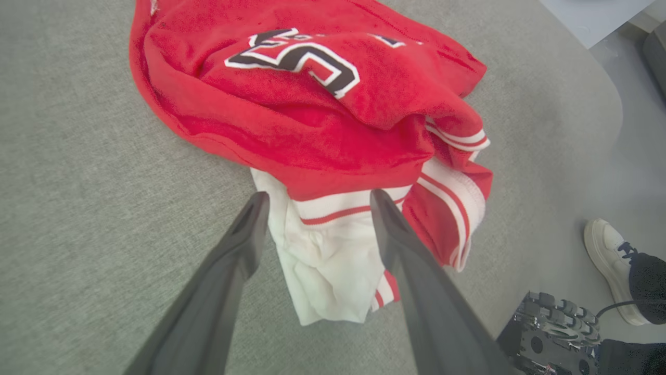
* **point x=447, y=133 depth (from camera) (mm):** 141
* **depth to point x=204, y=213 (mm):** 149
* **camera range to point x=63, y=322 (mm):** 116
